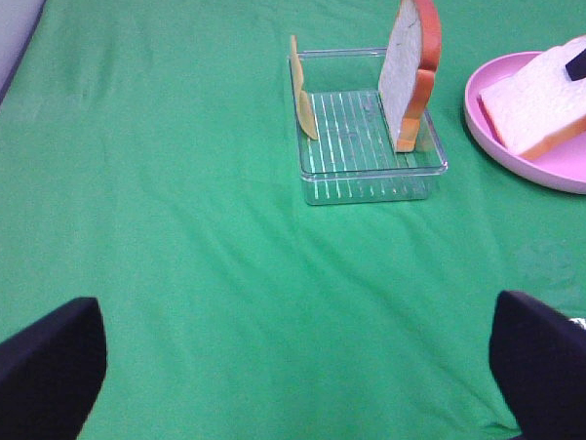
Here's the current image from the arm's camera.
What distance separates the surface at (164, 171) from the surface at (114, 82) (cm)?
Around 16.6 centimetres.

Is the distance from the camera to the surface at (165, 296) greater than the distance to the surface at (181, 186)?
no

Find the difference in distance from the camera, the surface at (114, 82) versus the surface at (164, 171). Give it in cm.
Around 8.7 centimetres deeper.

